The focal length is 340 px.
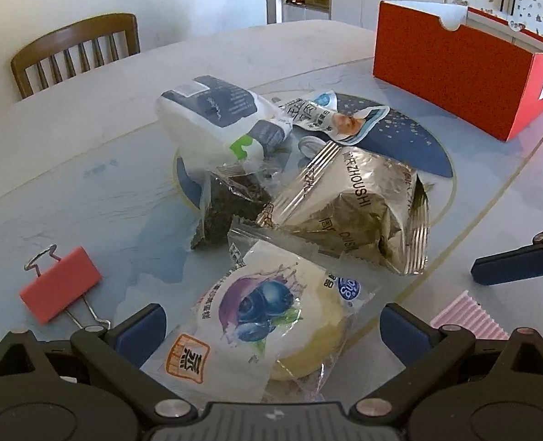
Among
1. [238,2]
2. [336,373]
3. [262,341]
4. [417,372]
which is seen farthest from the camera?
[238,2]

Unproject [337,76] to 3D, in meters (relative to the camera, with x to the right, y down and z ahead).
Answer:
(0.088, -0.192, 0.423)

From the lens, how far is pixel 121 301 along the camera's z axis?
0.607ft

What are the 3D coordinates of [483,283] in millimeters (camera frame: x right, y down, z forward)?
(134, 39, 184)

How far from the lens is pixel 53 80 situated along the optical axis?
0.934 metres

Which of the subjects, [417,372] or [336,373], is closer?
[417,372]

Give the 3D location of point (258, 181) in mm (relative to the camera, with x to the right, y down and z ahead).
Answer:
(-8, -25, 213)

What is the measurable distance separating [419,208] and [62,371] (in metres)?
0.193

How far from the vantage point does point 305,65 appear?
45.2 centimetres

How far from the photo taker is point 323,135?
29.8 centimetres

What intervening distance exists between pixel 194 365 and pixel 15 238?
21.1cm

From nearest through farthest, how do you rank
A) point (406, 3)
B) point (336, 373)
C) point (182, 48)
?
point (336, 373), point (406, 3), point (182, 48)

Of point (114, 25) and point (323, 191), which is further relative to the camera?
point (114, 25)

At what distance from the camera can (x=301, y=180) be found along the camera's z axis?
206mm

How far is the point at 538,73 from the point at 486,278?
26.8cm

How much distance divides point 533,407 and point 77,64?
1.309m

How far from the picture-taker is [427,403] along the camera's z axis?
0.184ft

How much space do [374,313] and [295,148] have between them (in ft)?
0.546

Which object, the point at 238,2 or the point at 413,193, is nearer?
the point at 413,193

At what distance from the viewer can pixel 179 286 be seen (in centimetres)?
19.3

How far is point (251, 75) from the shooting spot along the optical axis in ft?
1.403

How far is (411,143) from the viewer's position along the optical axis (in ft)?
0.988

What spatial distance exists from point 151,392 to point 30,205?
0.271 meters
